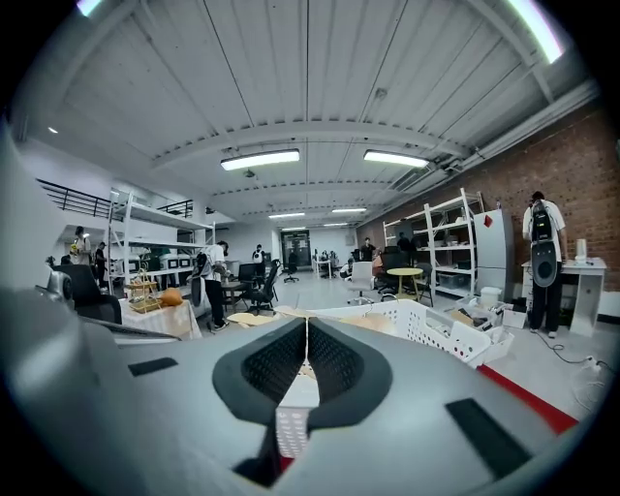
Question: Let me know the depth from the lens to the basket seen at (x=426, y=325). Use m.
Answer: I'd estimate 0.247m.

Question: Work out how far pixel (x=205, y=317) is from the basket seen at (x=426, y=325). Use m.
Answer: Around 3.325m.

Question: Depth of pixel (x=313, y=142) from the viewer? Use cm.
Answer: 214.8cm or so.

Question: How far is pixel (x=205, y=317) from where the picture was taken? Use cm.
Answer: Its depth is about 234.5cm.

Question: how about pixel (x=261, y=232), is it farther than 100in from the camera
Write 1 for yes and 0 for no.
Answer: 1

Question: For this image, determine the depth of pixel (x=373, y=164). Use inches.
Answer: Maybe 109.9in.

